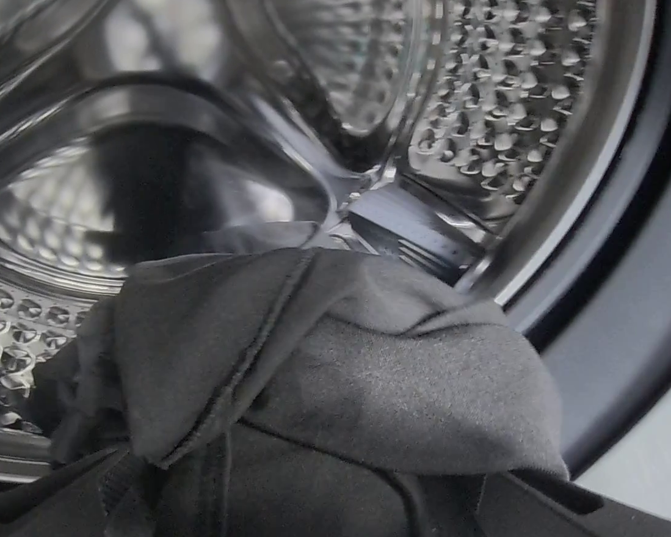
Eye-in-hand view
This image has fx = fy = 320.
What distance separates the point at column 330, row 55 from the point at column 467, row 36? Answer in a sentence. Answer: Taking depth into account, the point at column 330, row 55 and the point at column 467, row 36 are 4.9 in apart.
Report the depth value at the drum at column 68, row 62. Answer in a sentence. Answer: The estimated depth of the drum at column 68, row 62 from the camera is 5.6 in.
